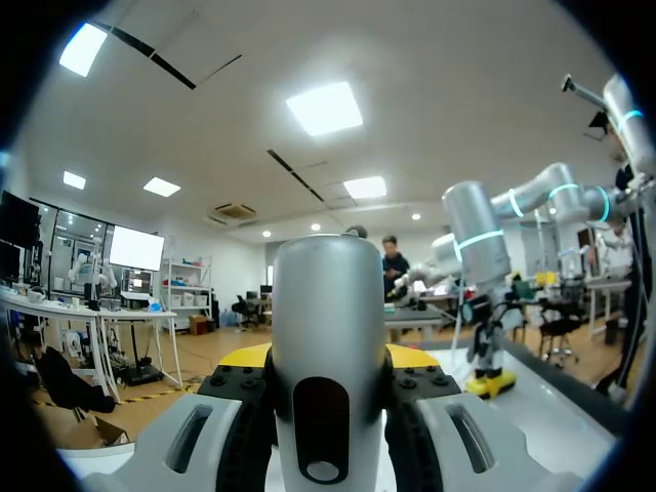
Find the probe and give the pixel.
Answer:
[328,328]

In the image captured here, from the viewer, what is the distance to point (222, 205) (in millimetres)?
3746

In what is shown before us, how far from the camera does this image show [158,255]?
165.9cm

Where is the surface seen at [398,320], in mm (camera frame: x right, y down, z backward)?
(505, 520, -1582)

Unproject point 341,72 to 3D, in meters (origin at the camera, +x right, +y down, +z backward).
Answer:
(0.072, -1.520, -1.351)

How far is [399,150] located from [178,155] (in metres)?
2.876

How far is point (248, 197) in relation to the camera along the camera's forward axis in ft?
11.705

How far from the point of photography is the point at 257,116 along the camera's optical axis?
1.793 m

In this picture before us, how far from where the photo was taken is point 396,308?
7.233 feet

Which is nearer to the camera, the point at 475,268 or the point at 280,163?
the point at 475,268

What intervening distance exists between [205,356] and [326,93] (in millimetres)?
3418

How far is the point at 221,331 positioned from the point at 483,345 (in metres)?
4.943

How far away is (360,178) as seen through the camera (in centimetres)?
318.3

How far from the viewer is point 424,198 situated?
12.223ft

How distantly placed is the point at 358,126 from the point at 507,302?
2.314m

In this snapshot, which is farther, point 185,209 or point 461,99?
point 185,209

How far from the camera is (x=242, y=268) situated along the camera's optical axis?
5.444 m
